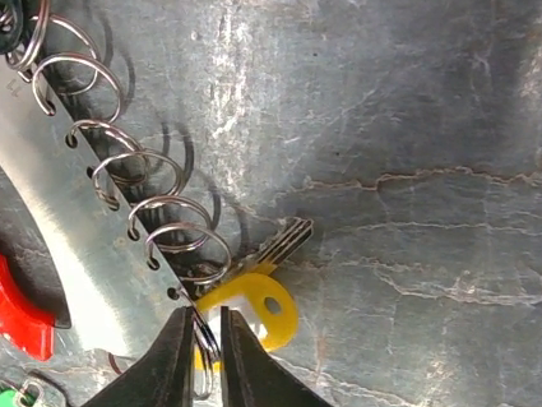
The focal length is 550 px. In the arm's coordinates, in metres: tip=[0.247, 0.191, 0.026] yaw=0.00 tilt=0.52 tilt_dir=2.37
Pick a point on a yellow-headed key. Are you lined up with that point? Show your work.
Yellow-headed key: at (256, 306)
Spot straight below the gripper: (221, 300)
Gap right in the picture ≈ 0.013 m
Gap up in the picture ≈ 0.008 m
Picture right, in the arm's axes = (cos(yaw), sin(yaw)) = (cos(0.00), sin(0.00)) = (1.000, 0.000)
Picture up, in the arm's axes = (-sin(yaw), cos(yaw)) = (0.000, 1.000)
Move = gap right * picture right + gap up * picture up = 0.013 * (1.000, 0.000) + 0.008 * (0.000, 1.000) = (0.013, 0.008) m
New position = tip + move = (0.247, 0.191) + (0.013, 0.008) = (0.260, 0.199) m
Distance to move = sqrt(0.013^2 + 0.008^2) = 0.015 m
Lined up (within 0.02 m)? 0.015 < 0.02, so yes
